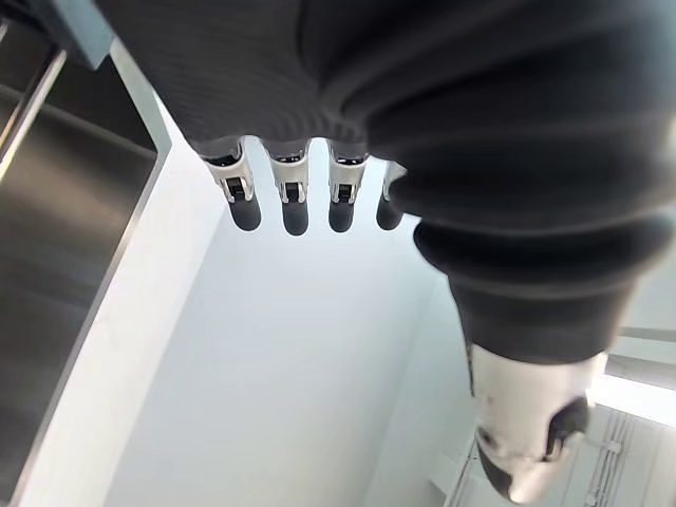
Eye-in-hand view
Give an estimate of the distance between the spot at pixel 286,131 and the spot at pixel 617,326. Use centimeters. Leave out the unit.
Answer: 10.0
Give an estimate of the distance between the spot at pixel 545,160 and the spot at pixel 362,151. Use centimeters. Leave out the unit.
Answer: 8.2
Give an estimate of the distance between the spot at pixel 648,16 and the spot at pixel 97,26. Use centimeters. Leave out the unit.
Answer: 24.9
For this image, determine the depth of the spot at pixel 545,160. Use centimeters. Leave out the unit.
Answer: 5.7
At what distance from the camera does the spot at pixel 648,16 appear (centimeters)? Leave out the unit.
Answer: 4.8
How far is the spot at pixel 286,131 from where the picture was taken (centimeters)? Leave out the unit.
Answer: 9.1
